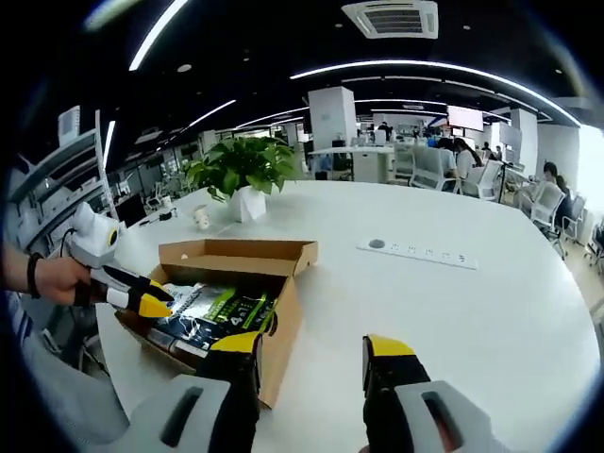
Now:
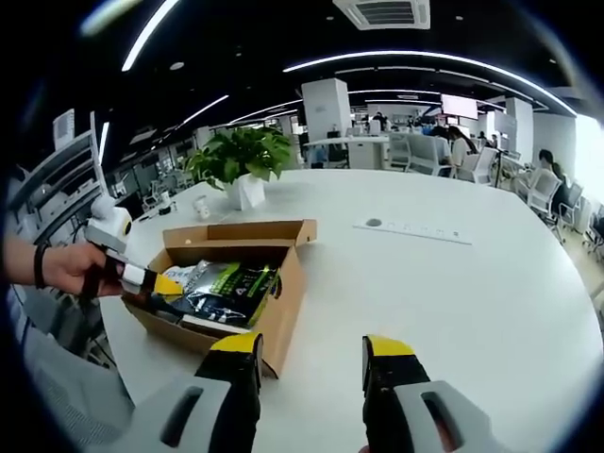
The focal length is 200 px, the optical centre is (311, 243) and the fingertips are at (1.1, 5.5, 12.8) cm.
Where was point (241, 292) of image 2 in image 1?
[236, 322]
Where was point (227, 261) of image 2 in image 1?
[223, 285]
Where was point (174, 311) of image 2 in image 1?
[167, 333]
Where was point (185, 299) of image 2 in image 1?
[178, 322]
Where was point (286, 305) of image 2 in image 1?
[281, 339]
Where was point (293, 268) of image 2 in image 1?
[290, 300]
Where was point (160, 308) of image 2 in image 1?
[154, 326]
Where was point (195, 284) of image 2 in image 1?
[189, 307]
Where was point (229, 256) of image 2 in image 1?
[225, 279]
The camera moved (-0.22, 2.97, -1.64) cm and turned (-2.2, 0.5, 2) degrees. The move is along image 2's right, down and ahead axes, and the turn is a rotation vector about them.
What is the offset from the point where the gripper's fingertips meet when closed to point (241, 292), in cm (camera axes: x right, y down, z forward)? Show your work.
In image 1: (236, 322)
Lens distortion: too large to triangulate
Depth: about 24.3 cm
Right of the camera: about -9.1 cm
Down from the camera: about 6.3 cm
Offset = (right, down, depth) - fingertips = (-9.1, 6.3, 24.3) - (1.1, 5.5, 12.8) = (-10.2, 0.8, 11.5) cm
Would closing now pinch that exact spot? no
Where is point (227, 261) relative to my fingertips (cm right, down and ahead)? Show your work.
In image 1: (223, 285)
Lens distortion: too large to triangulate
Depth: about 31.0 cm
Right of the camera: about -13.9 cm
Down from the camera: about 3.1 cm
Offset = (right, down, depth) - fingertips = (-13.9, 3.1, 31.0) - (1.1, 5.5, 12.8) = (-15.0, -2.4, 18.2) cm
Would closing now pinch that exact spot? no
